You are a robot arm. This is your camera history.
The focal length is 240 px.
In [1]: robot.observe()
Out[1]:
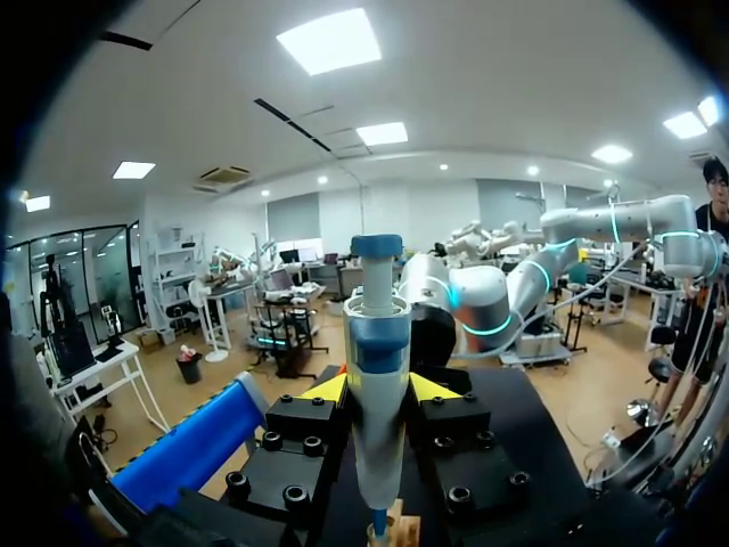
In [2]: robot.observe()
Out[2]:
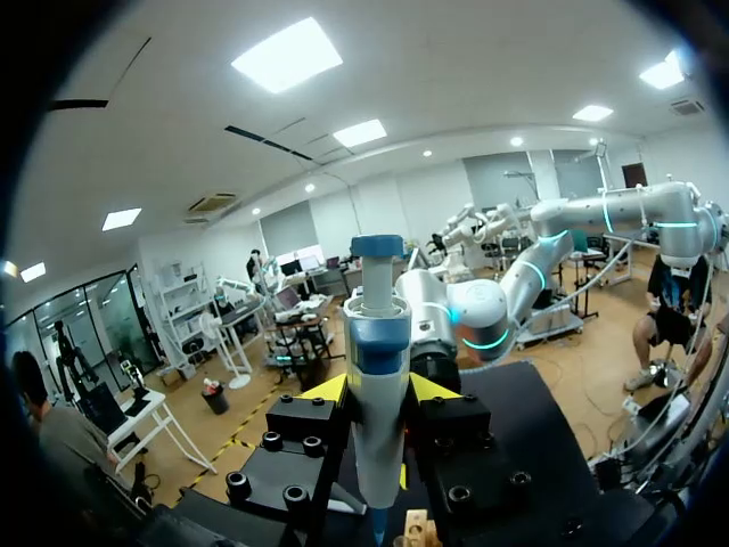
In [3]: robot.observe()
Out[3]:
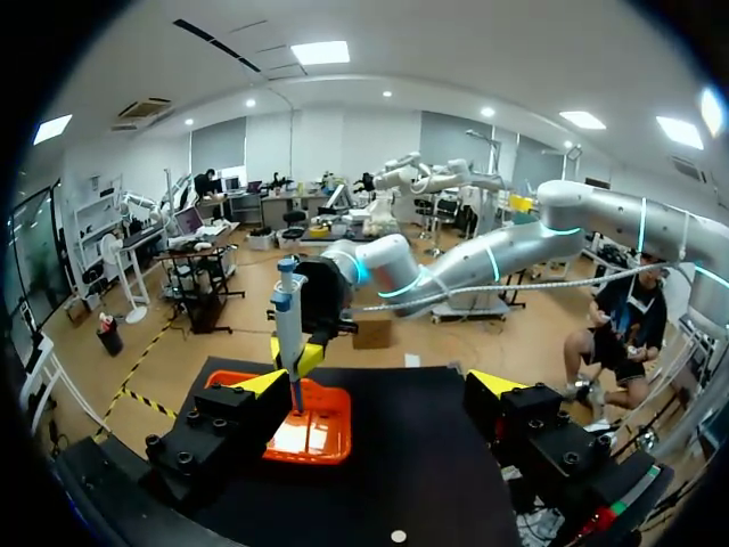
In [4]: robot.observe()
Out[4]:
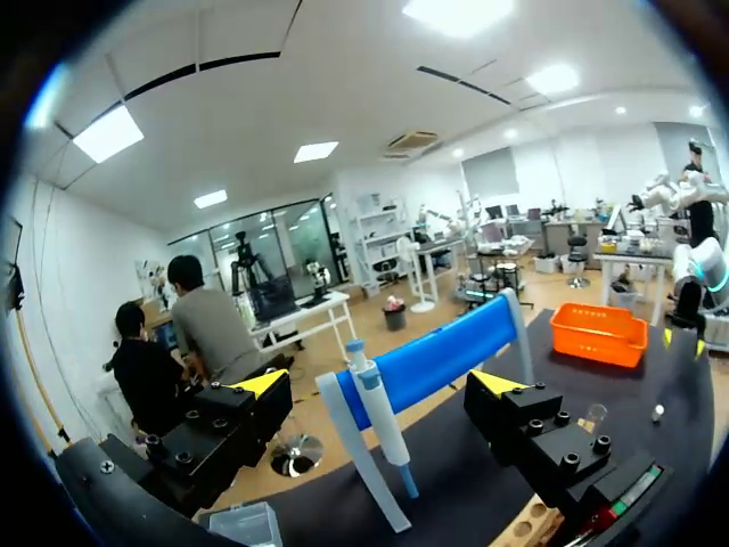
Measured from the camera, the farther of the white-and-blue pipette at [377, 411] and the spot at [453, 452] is the spot at [453, 452].
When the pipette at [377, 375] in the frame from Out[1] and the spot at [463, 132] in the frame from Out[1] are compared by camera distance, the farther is the spot at [463, 132] in the frame from Out[1].
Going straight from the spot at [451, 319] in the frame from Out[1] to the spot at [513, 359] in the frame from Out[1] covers 6.9 ft.
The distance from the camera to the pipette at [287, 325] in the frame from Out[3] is 0.7 ft.
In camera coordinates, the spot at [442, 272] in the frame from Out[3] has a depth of 1.5 ft.
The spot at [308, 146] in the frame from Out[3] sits 13.4 ft from the camera.
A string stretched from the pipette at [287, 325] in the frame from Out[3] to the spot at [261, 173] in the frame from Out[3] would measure 17.3 ft.
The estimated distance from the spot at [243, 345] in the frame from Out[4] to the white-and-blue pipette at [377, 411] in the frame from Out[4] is 3.7 ft.
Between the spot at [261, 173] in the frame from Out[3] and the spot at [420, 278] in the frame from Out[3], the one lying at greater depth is the spot at [261, 173] in the frame from Out[3].
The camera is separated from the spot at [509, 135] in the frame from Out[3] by 13.7 ft.
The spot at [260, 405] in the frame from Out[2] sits 6.6 ft from the camera.
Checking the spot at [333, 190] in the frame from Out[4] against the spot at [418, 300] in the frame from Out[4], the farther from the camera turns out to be the spot at [333, 190] in the frame from Out[4].
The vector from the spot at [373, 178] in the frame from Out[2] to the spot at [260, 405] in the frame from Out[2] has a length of 15.5 ft.
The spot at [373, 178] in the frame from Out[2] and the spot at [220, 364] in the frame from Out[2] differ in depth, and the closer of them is the spot at [220, 364] in the frame from Out[2].
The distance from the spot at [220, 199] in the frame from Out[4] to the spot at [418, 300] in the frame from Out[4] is 13.3 ft.
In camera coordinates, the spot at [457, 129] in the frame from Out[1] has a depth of 8.4 ft.
